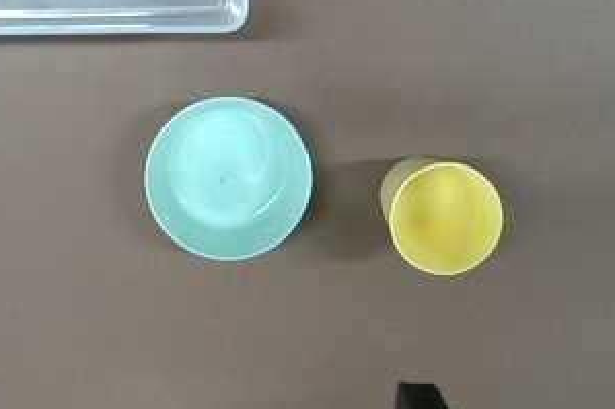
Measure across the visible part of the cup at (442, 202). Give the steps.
Real size ~ 8.2 cm
Opposite edges: (442, 161), (442, 276)
Size in the image = 276 - 161 = 115 px
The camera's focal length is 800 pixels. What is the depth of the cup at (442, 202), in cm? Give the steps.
Depth = focal length * real size / size in the image = 800 * 8.2 / 115 = 57.0 cm
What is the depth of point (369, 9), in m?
0.596
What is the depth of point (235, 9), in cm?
52.3
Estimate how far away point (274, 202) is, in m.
0.605
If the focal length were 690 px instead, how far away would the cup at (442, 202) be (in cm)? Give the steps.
Depth = focal length * real size / size in the image = 690 * 8.2 / 115 = 49.2 cm
